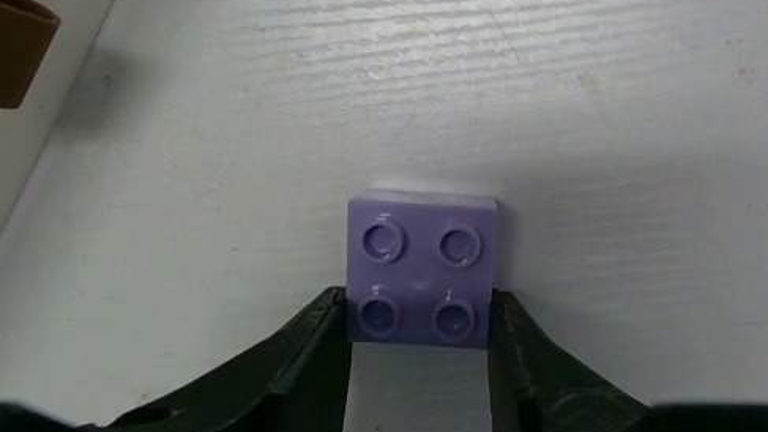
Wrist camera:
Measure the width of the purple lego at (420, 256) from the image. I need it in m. 0.03 meters
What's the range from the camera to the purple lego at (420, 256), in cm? 13 centimeters
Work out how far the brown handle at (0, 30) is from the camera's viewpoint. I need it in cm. 11 centimeters
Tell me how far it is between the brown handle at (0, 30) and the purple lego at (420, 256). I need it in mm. 89 millimeters
